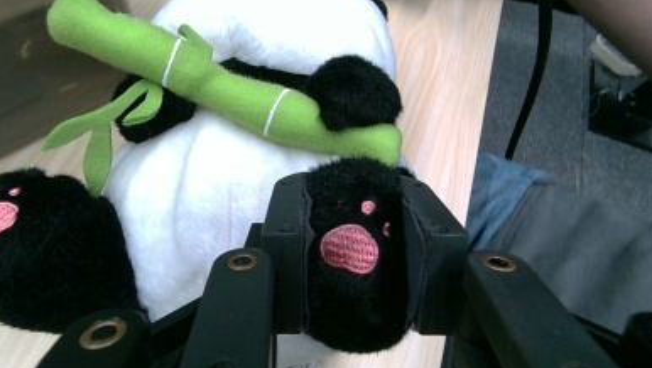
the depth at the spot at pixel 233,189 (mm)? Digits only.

101

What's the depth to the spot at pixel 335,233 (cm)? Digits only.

8.5

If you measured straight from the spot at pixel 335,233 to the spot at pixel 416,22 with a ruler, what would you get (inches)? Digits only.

11.9

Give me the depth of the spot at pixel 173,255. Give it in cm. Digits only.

10.1

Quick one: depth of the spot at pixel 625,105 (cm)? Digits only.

122.7

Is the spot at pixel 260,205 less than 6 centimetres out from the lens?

No

